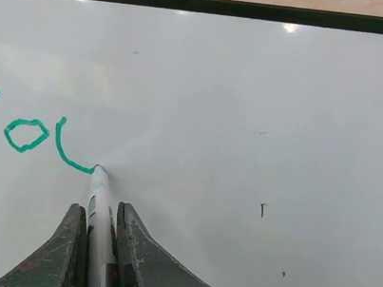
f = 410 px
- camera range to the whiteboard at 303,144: 18 centimetres
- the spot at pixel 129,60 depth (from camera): 18 centimetres
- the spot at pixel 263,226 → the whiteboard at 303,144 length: 4 centimetres
